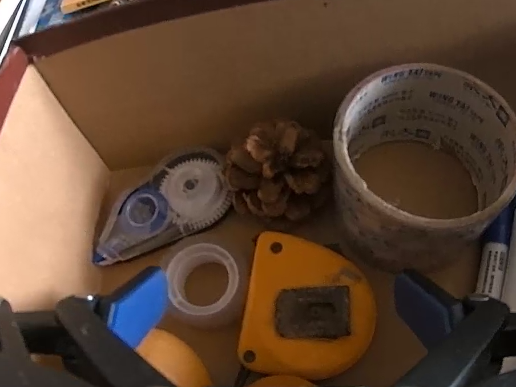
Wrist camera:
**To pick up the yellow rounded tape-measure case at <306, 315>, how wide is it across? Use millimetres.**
56 millimetres

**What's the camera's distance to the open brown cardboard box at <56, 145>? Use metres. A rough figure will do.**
0.17 metres

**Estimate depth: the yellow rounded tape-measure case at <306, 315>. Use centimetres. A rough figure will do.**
17 centimetres

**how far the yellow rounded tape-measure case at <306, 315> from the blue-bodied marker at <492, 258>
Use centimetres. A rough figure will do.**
9 centimetres

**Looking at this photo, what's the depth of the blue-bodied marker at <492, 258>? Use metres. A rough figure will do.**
0.18 metres

